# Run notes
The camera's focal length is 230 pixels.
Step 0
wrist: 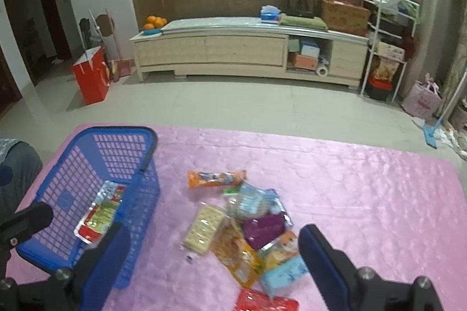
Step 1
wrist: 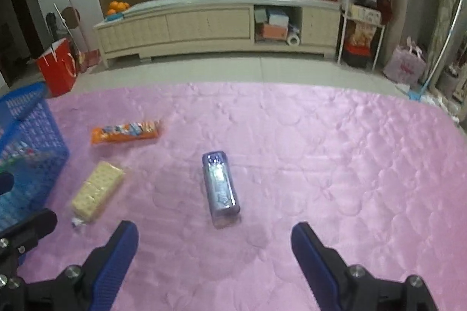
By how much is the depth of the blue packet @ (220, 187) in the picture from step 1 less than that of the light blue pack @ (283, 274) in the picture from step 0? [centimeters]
3.9

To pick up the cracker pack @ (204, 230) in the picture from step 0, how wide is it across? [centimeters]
4.3

